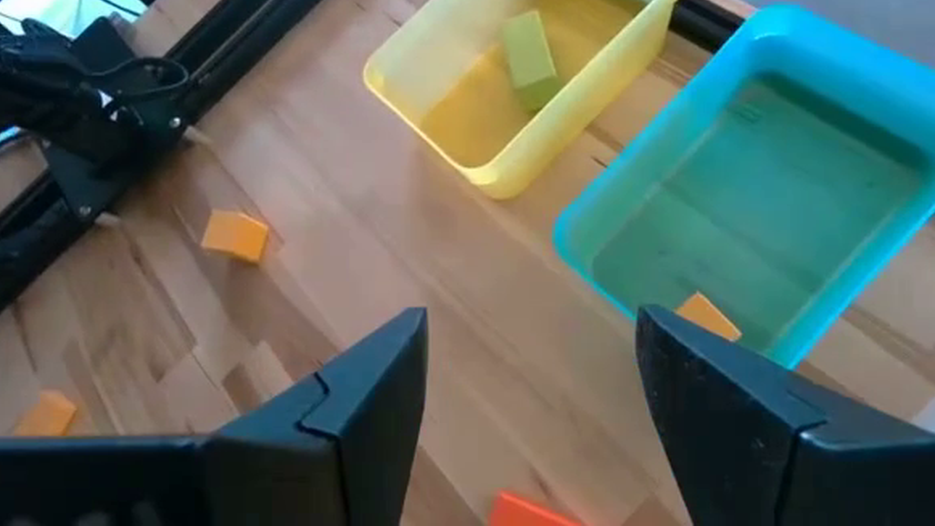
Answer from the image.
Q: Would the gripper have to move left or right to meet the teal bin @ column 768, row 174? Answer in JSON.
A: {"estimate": "right"}
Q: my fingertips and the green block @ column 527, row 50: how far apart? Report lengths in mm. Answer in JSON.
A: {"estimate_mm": 314}
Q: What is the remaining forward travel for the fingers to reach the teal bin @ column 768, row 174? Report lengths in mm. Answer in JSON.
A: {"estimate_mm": 226}
